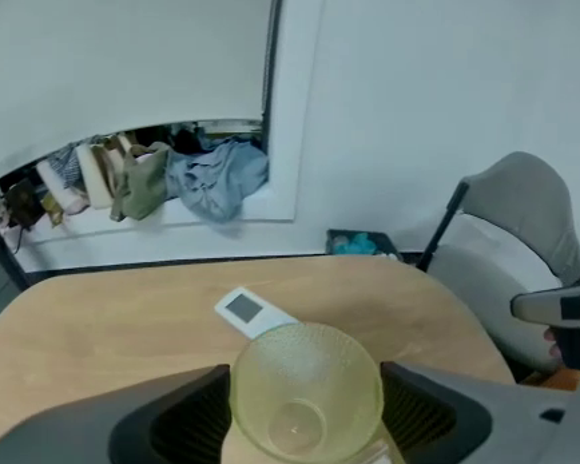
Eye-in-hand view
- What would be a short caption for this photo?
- Gripper holding a cup over a table
- Which is the far one, the cup at column 306, row 392 or point column 289, row 268? Return JSON.
- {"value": "point column 289, row 268"}
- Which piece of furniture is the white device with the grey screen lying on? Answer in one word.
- Table
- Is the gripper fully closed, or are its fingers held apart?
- Its fingers are held apart, with a cup between them.
